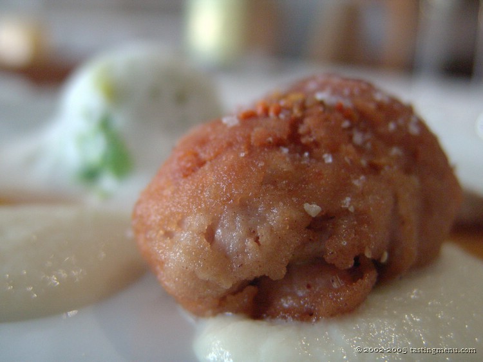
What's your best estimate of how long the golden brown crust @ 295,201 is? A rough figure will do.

4 cm

